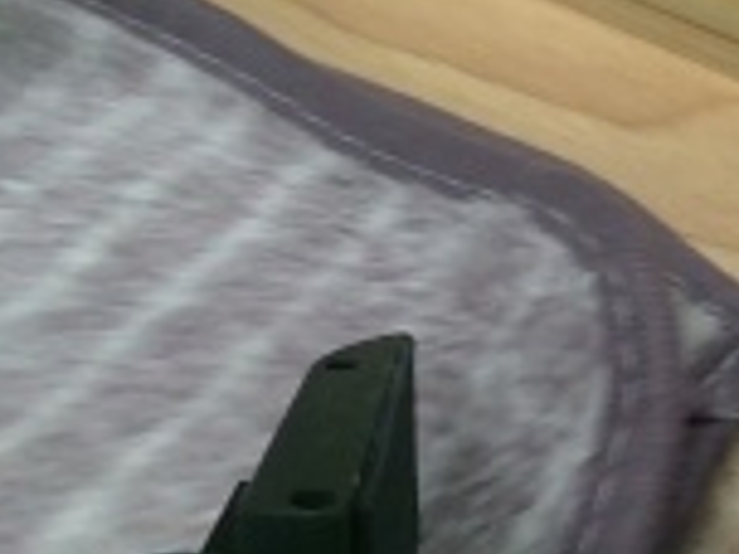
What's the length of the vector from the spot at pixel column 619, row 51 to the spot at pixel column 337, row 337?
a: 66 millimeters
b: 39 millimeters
a

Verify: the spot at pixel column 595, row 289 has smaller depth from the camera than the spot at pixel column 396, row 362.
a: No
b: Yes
a

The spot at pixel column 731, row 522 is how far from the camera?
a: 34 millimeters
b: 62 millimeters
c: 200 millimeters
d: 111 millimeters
d

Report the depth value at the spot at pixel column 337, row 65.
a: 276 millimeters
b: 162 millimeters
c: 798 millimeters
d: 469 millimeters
b

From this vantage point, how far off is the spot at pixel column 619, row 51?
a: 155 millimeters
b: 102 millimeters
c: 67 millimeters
a

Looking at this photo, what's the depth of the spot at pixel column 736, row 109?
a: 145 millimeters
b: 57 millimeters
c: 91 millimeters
a

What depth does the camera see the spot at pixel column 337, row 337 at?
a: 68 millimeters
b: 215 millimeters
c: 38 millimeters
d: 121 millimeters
d

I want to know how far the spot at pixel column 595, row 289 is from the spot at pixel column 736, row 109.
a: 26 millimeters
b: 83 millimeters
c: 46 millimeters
c

